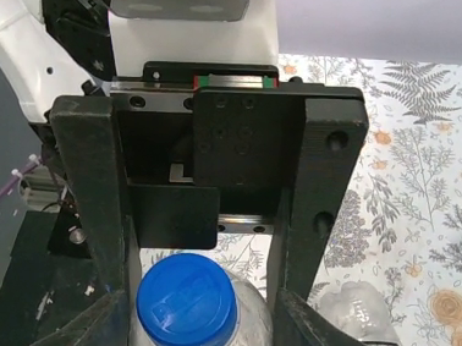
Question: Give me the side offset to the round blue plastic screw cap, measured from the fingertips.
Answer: Left: 0.4 cm.

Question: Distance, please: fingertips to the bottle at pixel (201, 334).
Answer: About 1.6 cm.

